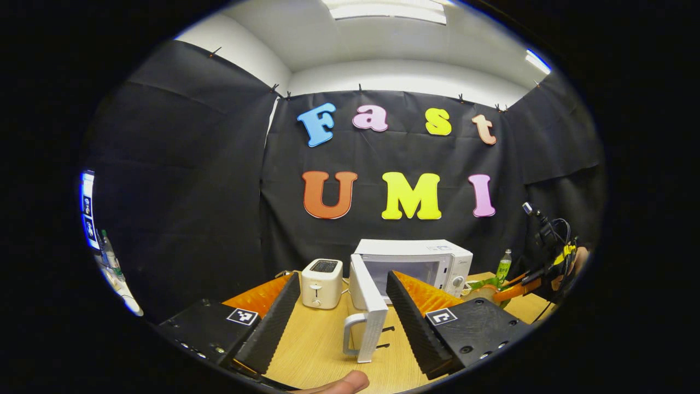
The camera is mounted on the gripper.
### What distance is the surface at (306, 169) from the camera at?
about 38.4 inches

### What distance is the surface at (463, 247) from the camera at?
about 31.8 inches

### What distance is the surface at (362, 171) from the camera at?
about 37.6 inches

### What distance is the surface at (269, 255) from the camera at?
about 36.0 inches

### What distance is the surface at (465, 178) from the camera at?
about 34.0 inches

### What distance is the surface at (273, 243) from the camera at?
about 36.2 inches

